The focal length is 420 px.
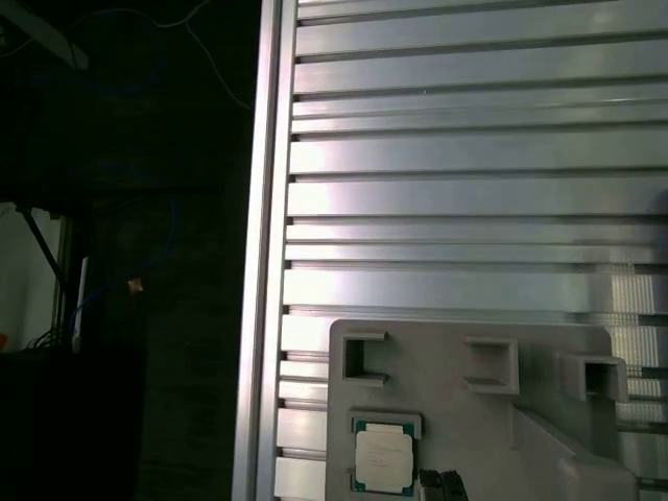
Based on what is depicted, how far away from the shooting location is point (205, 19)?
1349mm

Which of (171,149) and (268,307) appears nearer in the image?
(268,307)

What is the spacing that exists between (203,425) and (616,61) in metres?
1.283

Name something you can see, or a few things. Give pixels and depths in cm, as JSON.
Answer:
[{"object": "chip", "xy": [382, 458], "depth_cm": 32.9}]

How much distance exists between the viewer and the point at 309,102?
359 mm

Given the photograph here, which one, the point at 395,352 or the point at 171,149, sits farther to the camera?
the point at 171,149

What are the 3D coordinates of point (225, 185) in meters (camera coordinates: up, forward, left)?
(0.223, 1.290, 0.338)

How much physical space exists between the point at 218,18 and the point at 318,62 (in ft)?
3.999

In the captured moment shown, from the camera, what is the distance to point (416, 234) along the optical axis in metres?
0.351

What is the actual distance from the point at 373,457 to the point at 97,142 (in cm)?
139.9

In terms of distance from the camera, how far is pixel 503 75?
350mm

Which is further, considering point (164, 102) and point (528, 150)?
point (164, 102)

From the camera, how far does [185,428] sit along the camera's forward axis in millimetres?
1240

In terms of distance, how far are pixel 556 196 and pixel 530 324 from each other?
111mm

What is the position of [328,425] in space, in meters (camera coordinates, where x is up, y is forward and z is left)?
(-0.139, 0.340, 0.005)

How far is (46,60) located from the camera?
1.386 metres

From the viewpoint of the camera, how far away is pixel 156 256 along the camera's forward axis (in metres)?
1.284

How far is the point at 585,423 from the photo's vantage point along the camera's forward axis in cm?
32.5
